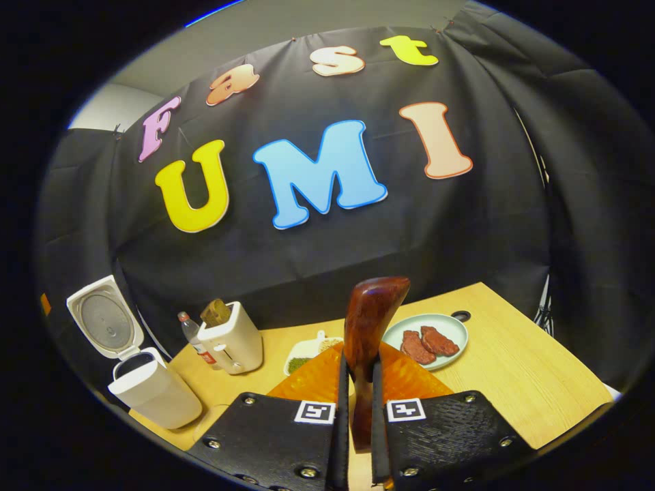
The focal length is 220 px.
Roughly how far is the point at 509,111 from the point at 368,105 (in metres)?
0.504

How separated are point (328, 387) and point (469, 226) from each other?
2.100 ft

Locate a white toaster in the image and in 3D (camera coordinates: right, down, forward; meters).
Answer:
(230,337), at (-0.254, 0.258, 0.468)

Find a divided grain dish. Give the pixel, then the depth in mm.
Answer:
[306, 354], 507 mm

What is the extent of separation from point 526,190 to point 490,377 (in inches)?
24.91

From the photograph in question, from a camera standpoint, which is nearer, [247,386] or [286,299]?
[247,386]

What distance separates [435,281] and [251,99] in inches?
36.30

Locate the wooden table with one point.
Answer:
[519,374]

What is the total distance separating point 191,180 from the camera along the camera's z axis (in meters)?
0.621

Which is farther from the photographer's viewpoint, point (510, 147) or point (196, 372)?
point (196, 372)

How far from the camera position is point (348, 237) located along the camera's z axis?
0.623 meters

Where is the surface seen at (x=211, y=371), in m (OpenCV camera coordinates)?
(-0.392, 0.447, 0.516)

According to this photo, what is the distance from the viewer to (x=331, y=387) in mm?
81

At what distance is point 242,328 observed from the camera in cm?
53.6

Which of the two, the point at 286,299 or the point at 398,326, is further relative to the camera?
the point at 286,299

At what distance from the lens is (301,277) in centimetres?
67.2

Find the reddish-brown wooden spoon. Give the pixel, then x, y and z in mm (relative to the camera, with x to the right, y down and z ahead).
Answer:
(369, 320), at (18, 39, 93)

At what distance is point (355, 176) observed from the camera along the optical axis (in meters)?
0.586

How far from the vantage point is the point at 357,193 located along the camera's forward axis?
1.956 feet

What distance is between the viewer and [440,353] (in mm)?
346

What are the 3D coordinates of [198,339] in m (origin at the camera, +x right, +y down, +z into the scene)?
(-0.351, 0.274, 0.452)

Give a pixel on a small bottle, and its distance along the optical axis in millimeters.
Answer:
(192,334), 482 millimeters

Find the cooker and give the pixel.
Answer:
[155, 396]
